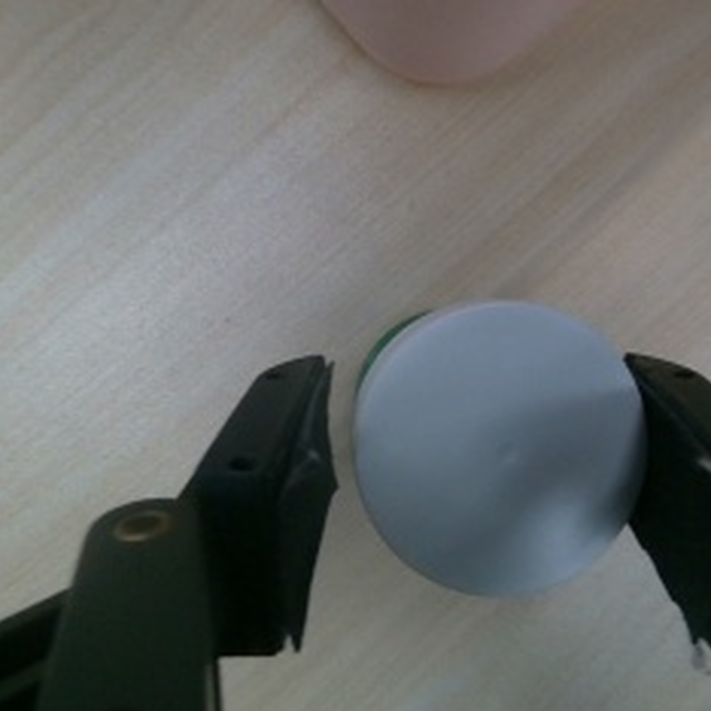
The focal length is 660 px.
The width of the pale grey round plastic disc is 39 mm.
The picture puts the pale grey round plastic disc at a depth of 88 mm.
